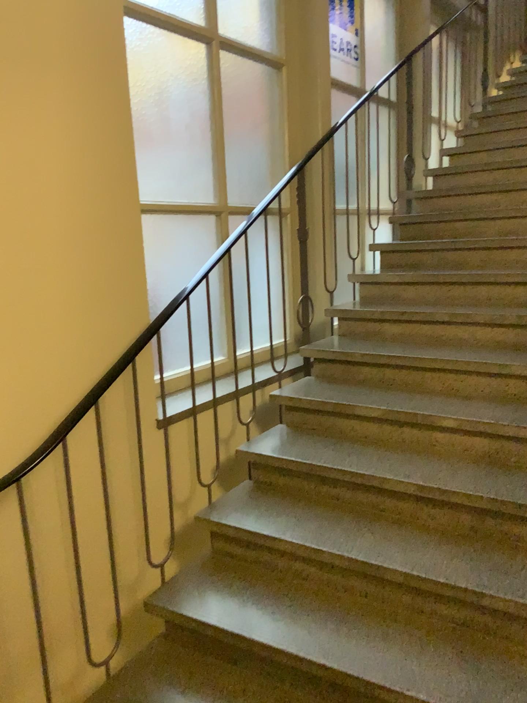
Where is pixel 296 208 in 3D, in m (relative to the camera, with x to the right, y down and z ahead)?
(0.18, -0.71, 3.06)

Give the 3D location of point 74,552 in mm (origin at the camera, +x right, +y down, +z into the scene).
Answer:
(-633, 700, 1959)

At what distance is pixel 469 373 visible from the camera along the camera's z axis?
2596 mm

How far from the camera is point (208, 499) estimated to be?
2.81 metres

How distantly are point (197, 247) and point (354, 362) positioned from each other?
0.98 meters

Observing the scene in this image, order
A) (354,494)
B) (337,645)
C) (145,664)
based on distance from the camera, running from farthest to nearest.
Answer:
(354,494) > (145,664) > (337,645)

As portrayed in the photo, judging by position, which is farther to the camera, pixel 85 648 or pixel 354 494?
pixel 354 494

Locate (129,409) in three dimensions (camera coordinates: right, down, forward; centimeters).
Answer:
(-51, 25, 225)

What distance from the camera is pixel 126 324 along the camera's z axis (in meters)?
2.31

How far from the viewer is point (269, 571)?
7.03 feet

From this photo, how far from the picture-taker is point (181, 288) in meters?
2.80

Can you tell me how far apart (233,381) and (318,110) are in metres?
1.85

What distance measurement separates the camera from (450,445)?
2.33m

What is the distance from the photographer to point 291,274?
3020mm

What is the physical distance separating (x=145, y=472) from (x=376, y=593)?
1.04m

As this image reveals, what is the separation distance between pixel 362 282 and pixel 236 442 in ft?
4.21

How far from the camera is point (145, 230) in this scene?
2.64 m

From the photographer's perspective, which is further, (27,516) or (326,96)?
(326,96)

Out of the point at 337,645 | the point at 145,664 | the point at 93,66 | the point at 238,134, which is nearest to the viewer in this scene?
the point at 337,645

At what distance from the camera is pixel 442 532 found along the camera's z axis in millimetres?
2045

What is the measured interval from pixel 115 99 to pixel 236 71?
1.42m

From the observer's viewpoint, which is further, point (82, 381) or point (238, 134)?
point (238, 134)

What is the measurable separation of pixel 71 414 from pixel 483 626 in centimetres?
151
